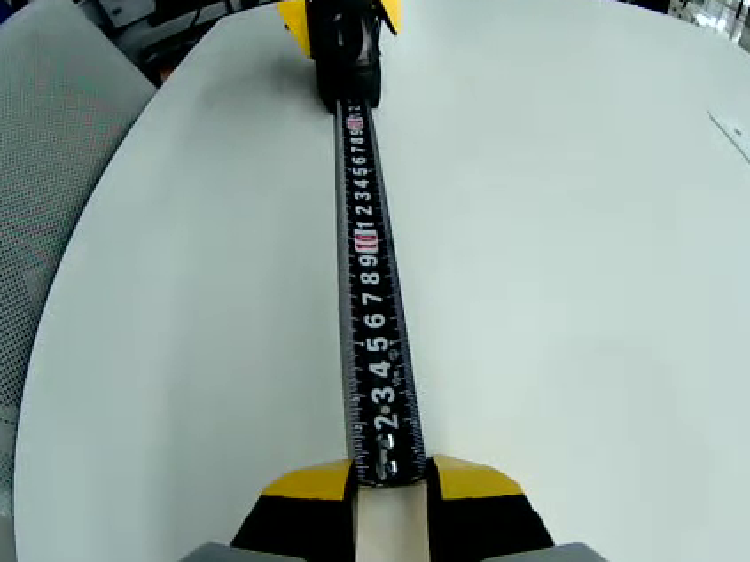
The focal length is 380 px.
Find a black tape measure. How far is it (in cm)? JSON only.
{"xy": [382, 415], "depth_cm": 11.7}
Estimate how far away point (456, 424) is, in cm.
13.3
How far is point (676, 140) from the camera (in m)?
0.219
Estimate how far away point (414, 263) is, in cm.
17.3
